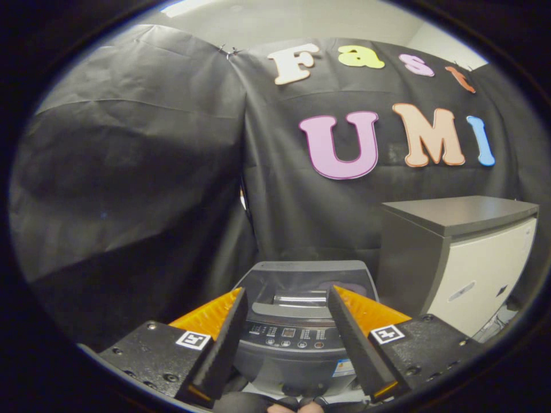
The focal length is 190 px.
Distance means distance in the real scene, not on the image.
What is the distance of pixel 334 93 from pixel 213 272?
78.4 centimetres

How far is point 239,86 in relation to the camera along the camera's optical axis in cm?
59.8

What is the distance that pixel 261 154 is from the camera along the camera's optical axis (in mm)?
631

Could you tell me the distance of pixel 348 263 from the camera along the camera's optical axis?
505 mm

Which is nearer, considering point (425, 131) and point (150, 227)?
point (150, 227)

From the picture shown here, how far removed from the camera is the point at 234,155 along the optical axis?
23.27 inches

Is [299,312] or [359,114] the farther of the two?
[359,114]

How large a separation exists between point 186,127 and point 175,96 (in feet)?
0.414

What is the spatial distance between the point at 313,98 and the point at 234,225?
0.581 metres

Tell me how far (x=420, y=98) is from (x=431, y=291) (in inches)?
29.26

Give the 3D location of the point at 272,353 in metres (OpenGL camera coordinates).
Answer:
(-0.012, -0.296, -0.234)

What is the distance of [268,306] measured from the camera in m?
0.354

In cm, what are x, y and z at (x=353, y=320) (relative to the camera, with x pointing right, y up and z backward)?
(4.3, -7.3, -8.0)

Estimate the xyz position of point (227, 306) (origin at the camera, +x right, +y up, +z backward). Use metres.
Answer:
(-0.035, -0.078, -0.110)

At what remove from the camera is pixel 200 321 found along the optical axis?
0.083m

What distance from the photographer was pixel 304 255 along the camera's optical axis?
2.117 ft

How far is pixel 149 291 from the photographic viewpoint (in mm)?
305

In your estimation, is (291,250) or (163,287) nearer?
(163,287)

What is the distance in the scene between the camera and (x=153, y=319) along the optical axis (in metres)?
0.290

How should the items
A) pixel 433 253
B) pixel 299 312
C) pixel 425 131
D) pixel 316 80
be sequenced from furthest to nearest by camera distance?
pixel 316 80
pixel 425 131
pixel 299 312
pixel 433 253

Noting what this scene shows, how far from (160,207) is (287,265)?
406 millimetres

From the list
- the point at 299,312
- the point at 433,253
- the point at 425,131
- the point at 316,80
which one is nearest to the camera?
the point at 433,253

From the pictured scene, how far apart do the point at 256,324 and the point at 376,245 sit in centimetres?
47.5
